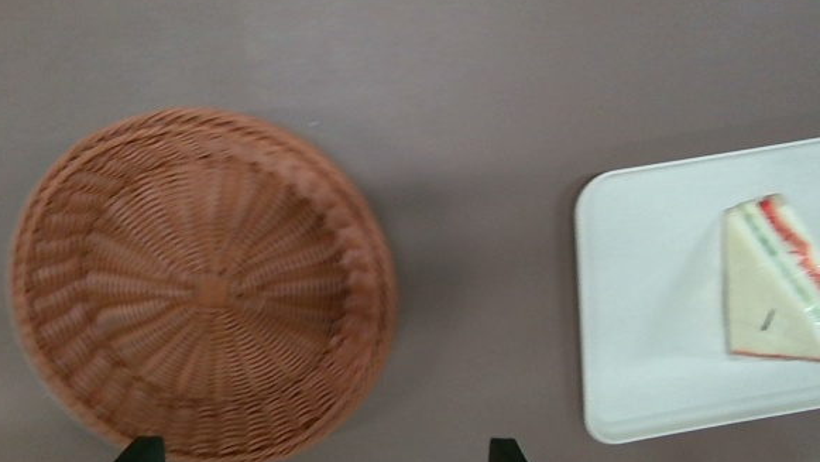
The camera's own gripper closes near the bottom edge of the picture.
1. Before grasping the basket seen at (199,284), should you move the gripper right?
No
2. Project the fingertip-to-basket seen at (199,284) vector onto the approach axis: how long is it?
29.9 centimetres
